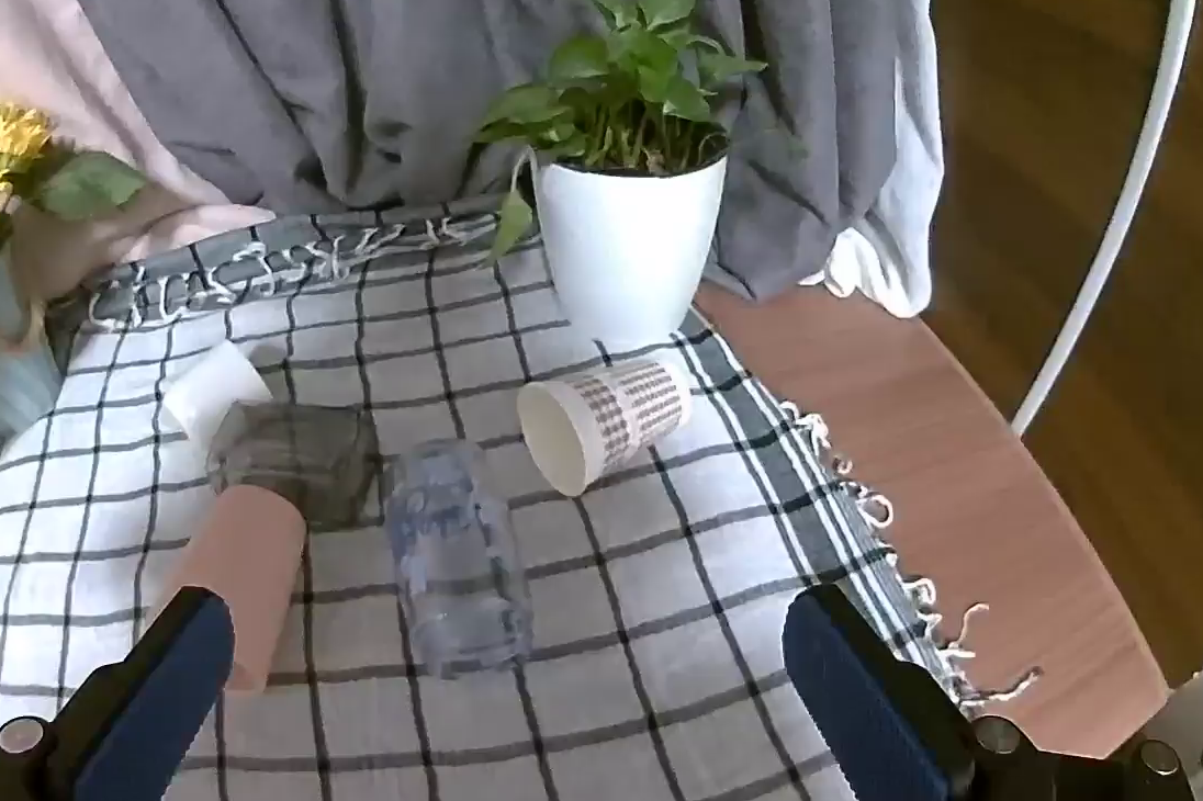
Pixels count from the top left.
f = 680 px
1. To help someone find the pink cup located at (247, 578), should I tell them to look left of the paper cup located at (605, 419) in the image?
yes
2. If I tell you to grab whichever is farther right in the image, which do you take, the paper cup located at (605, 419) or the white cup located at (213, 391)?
the paper cup
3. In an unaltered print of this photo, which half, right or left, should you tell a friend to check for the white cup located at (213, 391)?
left
